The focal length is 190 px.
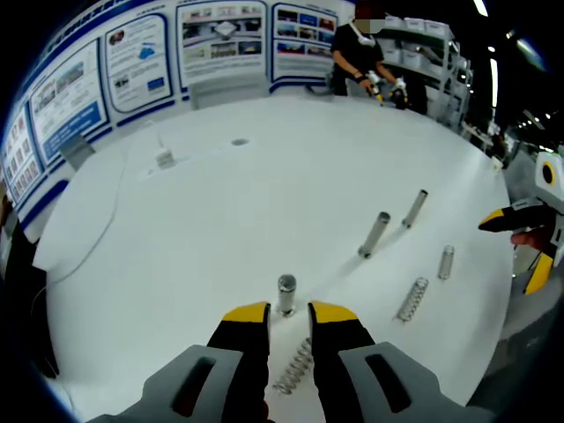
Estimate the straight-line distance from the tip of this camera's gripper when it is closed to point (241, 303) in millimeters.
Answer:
59

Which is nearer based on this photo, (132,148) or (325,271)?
(325,271)

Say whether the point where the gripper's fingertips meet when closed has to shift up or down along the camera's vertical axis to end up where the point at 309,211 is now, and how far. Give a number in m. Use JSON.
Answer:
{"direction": "up", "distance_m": 0.064}

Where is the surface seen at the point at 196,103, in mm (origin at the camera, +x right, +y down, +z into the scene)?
(-433, -553, 726)

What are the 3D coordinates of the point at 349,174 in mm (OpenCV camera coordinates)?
(110, -72, 302)

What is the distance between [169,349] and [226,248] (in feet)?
0.410

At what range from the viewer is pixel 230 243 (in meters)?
0.198

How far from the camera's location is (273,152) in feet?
1.160

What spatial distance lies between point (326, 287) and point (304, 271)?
1.05 inches

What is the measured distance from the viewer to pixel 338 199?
0.253 metres

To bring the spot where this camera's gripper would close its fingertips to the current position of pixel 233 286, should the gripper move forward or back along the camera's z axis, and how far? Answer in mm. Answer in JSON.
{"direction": "forward", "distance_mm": 47}

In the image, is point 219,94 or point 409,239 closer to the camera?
point 409,239

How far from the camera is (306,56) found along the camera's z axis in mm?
1670

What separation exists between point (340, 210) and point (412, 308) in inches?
5.99

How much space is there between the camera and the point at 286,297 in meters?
0.112

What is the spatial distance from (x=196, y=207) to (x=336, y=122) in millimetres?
491

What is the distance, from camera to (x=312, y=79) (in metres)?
1.943

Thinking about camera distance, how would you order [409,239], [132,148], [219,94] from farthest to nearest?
[219,94] → [132,148] → [409,239]

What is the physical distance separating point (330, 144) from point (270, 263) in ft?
1.025

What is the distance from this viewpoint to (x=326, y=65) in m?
1.852

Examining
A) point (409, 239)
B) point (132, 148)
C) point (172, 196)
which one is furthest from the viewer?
point (132, 148)

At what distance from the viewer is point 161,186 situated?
277mm

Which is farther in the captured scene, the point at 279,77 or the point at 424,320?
the point at 279,77

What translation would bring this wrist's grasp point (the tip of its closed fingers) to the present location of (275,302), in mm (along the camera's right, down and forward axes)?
(-12, 19, 38)

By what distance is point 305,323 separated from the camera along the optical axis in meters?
0.139

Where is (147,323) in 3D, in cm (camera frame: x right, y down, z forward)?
(-13.5, 10.6, 12.3)

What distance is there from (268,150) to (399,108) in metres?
1.307
